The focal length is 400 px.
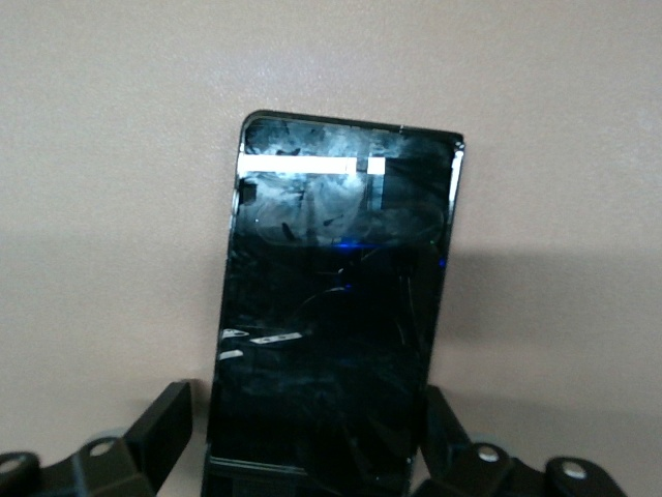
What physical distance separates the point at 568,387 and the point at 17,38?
0.230 m

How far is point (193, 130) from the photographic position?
14.0 centimetres

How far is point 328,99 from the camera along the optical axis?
0.446ft

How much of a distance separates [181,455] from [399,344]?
0.312 feet

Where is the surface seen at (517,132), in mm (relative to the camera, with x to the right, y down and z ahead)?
(61, -39, 133)

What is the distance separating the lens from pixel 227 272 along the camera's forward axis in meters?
0.132

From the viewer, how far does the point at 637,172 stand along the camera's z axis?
0.131 meters

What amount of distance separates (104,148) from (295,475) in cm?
13.3

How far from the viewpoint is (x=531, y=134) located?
0.132 m

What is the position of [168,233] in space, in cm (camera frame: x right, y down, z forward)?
(-6.0, -0.6, 14.4)

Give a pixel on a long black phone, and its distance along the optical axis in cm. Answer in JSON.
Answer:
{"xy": [336, 300], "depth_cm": 13.0}

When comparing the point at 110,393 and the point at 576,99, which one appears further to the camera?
the point at 110,393

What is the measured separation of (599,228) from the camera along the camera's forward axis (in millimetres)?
134

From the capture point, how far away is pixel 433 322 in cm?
13.0

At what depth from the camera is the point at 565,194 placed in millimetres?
133

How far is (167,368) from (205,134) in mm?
87
